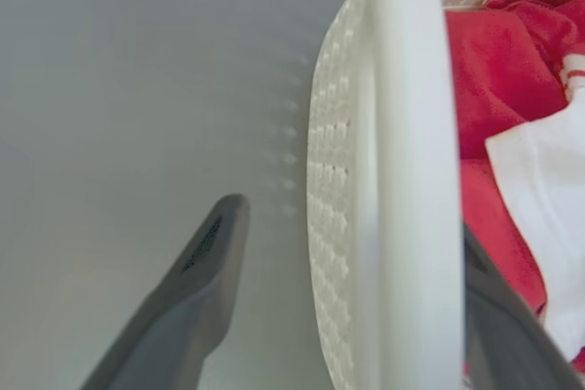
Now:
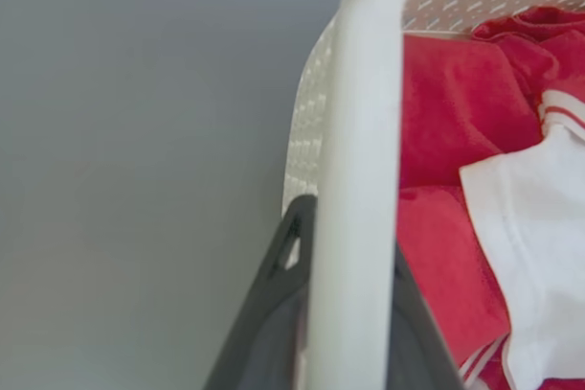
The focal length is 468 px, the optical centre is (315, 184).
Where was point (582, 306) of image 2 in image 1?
moved
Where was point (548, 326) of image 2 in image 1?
moved
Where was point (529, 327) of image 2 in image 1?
moved
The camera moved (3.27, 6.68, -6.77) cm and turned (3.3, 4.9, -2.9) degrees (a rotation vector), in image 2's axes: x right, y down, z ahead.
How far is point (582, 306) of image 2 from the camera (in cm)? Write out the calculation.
In image 1: it moved, so can't triangulate
Depth by eye ≈ 16.4 cm
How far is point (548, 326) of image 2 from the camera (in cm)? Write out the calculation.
In image 1: it moved, so can't triangulate
Depth by eye ≈ 16.5 cm
